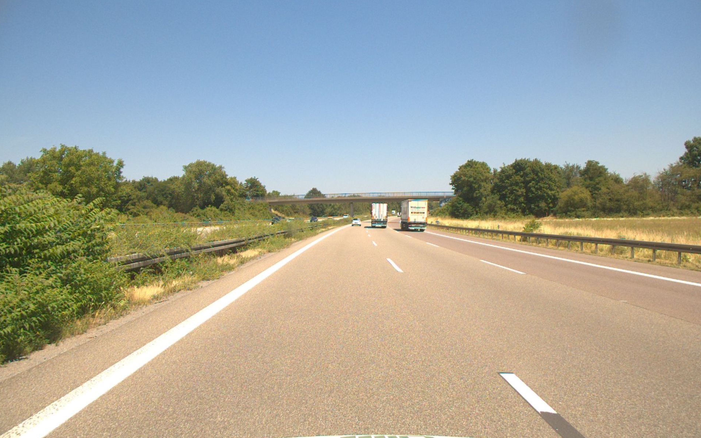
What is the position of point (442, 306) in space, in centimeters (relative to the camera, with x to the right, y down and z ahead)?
(168, 153, 1080)

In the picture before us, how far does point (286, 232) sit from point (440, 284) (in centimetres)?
2817

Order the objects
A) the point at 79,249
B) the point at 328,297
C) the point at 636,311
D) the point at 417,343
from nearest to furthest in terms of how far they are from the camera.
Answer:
1. the point at 417,343
2. the point at 79,249
3. the point at 636,311
4. the point at 328,297

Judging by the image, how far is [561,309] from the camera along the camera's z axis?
420 inches

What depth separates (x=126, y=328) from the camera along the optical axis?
8265mm

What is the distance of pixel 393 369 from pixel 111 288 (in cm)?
594

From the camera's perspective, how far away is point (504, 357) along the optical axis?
675 cm

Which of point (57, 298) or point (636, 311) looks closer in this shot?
point (57, 298)

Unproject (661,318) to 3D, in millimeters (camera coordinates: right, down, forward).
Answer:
(5149, 1568, 9751)

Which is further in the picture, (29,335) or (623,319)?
(623,319)

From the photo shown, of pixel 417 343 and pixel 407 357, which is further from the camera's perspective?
pixel 417 343

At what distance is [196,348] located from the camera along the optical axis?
274 inches

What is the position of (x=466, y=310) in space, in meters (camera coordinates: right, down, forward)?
(2.03, 1.52, 10.33)

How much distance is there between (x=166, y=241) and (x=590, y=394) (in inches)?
470

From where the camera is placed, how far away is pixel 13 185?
7594 mm

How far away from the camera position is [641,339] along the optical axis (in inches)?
314

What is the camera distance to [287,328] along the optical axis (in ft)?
27.5

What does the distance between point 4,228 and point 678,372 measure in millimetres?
8044

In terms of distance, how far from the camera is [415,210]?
76.5 m

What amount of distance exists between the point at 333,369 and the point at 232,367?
3.52ft

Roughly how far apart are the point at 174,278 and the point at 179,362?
6.97 meters

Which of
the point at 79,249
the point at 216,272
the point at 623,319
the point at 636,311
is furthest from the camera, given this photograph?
the point at 216,272

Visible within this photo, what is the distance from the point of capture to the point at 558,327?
8.74m
